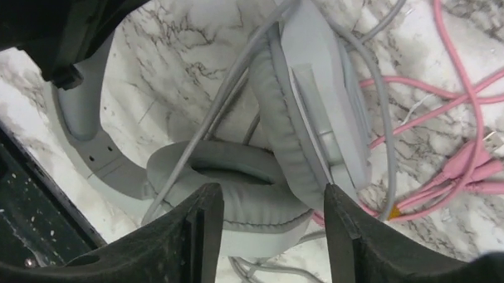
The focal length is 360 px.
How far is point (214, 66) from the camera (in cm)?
28.6
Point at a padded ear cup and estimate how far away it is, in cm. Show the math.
Position in the image: (284, 129)
Endpoints: (259, 47), (312, 207)
Apparent size = √((312 - 259)² + (207 - 47)²) = 169 px
Real size ≈ 9.5 cm
Depth = focal length × real size / apparent size = 360 × 9.5 / 169 = 20.2 cm
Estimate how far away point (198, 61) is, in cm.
28.8
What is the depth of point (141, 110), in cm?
31.3
